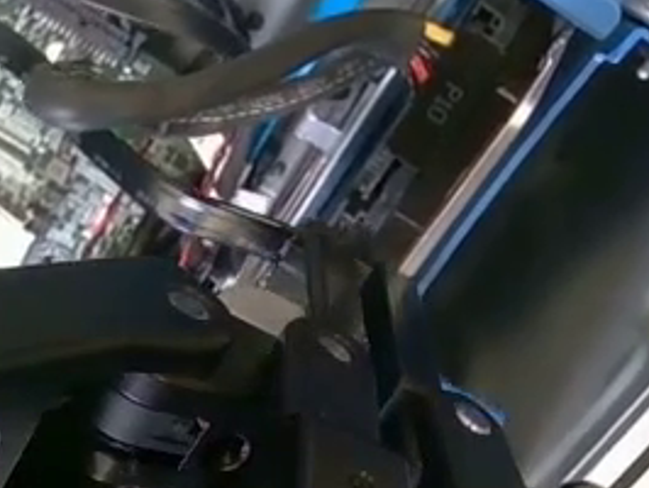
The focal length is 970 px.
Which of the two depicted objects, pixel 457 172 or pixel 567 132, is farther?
pixel 567 132

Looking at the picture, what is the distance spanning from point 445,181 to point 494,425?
0.057 meters

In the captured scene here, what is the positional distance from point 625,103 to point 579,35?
111 mm

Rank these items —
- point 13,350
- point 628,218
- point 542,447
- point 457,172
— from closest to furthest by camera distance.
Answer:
point 13,350, point 457,172, point 542,447, point 628,218

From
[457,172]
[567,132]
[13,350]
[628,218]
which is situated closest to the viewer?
[13,350]

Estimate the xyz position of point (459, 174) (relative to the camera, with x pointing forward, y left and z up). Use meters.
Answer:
(0.172, -0.024, 0.012)

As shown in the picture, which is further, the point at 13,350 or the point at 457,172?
the point at 457,172

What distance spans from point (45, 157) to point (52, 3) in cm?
4.9

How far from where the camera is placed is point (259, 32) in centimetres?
30.8

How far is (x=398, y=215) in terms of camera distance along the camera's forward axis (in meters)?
0.175

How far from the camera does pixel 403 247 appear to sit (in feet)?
0.580

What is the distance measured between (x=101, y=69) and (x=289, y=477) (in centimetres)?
23.6

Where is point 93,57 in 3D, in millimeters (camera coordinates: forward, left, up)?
(303, 71, 57)

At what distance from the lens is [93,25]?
29.7 centimetres

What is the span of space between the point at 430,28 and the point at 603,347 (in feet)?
0.263

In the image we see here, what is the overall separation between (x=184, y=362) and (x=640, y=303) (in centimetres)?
12.1

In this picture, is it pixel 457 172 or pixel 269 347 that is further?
pixel 457 172

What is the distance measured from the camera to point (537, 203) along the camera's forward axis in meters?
0.291

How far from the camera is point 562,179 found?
285 millimetres

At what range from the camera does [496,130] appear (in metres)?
0.169

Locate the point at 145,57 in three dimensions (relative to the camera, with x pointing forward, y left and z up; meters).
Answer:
(0.302, 0.055, 0.057)

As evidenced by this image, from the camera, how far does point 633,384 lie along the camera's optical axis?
17.7 centimetres

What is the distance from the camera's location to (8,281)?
100 mm
